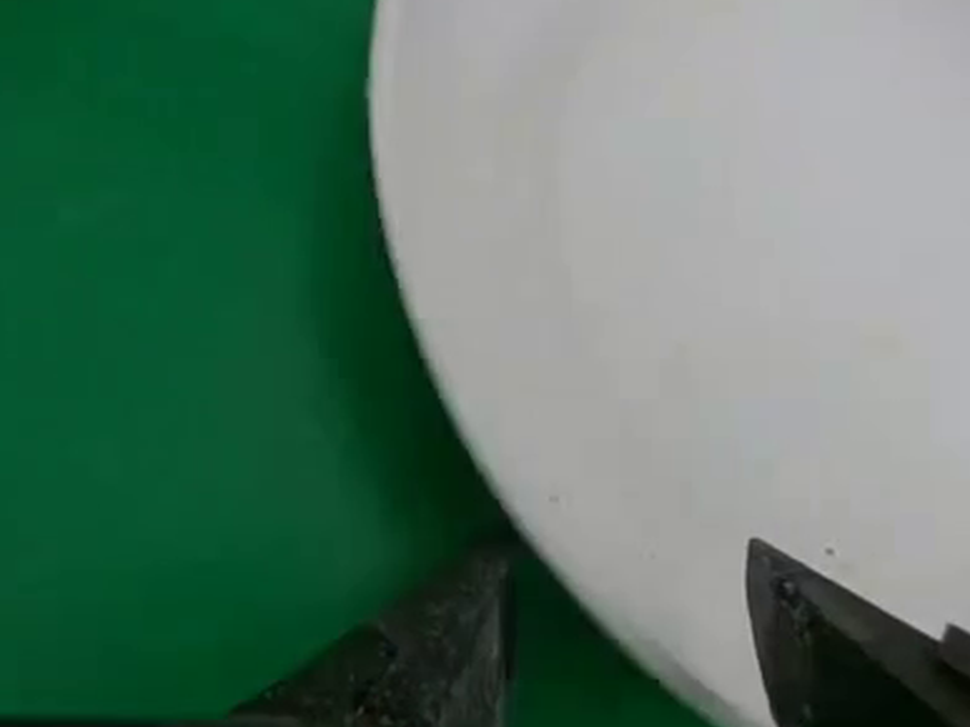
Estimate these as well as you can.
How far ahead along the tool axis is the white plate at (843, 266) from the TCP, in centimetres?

approx. 5.9 centimetres

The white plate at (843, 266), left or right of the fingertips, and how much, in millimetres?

47 millimetres right

